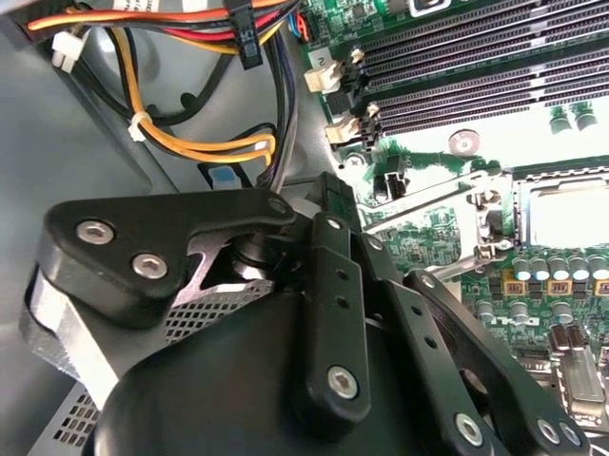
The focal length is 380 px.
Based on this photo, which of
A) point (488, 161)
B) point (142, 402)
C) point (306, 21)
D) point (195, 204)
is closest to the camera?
point (142, 402)

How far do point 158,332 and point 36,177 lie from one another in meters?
0.117

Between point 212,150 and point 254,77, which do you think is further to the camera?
point 254,77

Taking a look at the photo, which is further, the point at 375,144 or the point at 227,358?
the point at 375,144

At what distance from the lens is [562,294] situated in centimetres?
17.6

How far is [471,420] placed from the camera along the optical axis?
0.068 m

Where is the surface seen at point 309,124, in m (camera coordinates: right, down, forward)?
(0.003, -0.045, 0.166)

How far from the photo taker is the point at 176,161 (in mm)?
207

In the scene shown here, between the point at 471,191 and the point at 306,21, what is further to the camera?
the point at 471,191

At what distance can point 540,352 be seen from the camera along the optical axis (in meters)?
0.223

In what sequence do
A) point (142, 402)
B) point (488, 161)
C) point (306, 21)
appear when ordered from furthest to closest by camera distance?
point (488, 161) → point (306, 21) → point (142, 402)

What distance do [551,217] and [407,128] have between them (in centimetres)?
6.9

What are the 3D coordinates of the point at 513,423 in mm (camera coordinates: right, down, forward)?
(46, 43, 81)

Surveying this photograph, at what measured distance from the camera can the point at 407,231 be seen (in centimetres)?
18.5

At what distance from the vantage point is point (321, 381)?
6.1cm

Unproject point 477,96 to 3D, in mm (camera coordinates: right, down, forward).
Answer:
(58, -43, 124)

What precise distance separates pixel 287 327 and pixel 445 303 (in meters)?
0.057

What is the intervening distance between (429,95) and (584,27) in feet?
0.144

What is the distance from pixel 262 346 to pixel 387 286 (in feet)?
0.140

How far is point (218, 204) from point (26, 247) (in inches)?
3.81

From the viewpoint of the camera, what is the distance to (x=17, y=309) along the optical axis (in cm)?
14.1

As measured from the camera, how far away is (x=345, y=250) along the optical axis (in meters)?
0.115

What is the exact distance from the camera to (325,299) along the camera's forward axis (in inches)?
3.23
